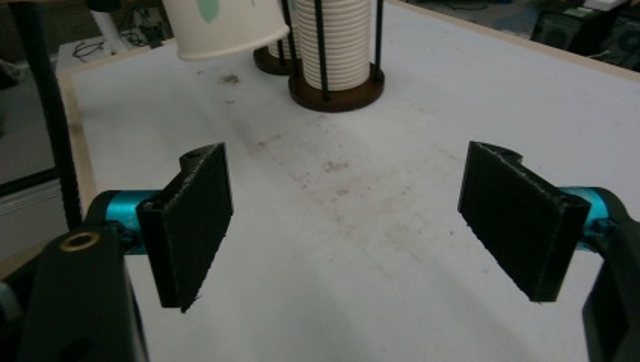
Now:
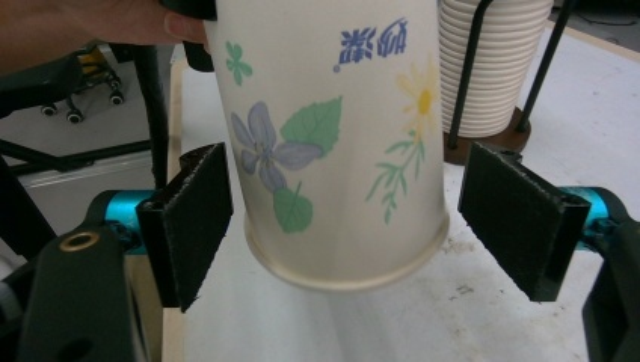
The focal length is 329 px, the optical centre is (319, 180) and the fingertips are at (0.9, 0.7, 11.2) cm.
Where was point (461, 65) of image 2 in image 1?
[315, 31]
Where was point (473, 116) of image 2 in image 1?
[336, 72]
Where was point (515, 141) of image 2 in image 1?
[373, 87]
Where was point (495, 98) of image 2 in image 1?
[350, 55]
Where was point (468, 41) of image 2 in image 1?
[315, 10]
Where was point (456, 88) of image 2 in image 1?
[316, 50]
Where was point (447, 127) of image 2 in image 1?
[320, 85]
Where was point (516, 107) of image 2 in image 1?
[370, 62]
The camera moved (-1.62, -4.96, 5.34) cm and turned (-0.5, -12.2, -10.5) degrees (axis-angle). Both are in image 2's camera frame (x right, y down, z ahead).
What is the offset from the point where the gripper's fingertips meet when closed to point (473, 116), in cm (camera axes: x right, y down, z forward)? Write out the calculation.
Same point in image 1: (336, 72)
Lens distortion: small
Without the rotation = (336, 72) rotated by (0.5, 12.2, 10.5) degrees = (429, 76)
Parallax in x = 429 - 473 = -44 px
Pixels from centre = 429 - 319 = 110 px
Depth = (focal length * move right - pixels from centre * move ahead) / parallax = (329 * (-1.62) - 110 * 5.34) / (-44) = (-532.98 - 587.4) / (-44) = -1120.38 / (-44) = 25.5 cm
Right of the camera = (x - centre x) * depth / focal length = (473 - 319) * 25.5 / 329 = 11.9 cm
Down from the camera = (y - centre y) * depth / focal length = (116 - 180) * 25.5 / 329 = -5.0 cm
From the fingertips = (right, down, depth) - fingertips = (11.9, -5.0, 25.5) - (0.9, 0.7, 11.2) = (11.0, -5.7, 14.3) cm
Between the fingers? no
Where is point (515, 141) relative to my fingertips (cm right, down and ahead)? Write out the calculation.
Same point in image 1: (373, 87)
Lens distortion: small
Without the rotation = (373, 87) rotated by (0.5, 12.2, 10.5) degrees = (467, 97)
Parallax in x = 467 - 515 = -48 px
Pixels from centre = 467 - 319 = 148 px
Depth = (focal length * move right - pixels from centre * move ahead) / parallax = (329 * (-1.62) - 148 * 5.34) / (-48) = (-532.98 - 790.32) / (-48) = -1323.3 / (-48) = 27.6 cm
Right of the camera = (x - centre x) * depth / focal length = (515 - 319) * 27.6 / 329 = 16.4 cm
Down from the camera = (y - centre y) * depth / focal length = (141 - 180) * 27.6 / 329 = -3.3 cm
From the fingertips = (right, down, depth) - fingertips = (16.4, -3.3, 27.6) - (0.9, 0.7, 11.2) = (15.5, -4.0, 16.4) cm
Between the fingers? no
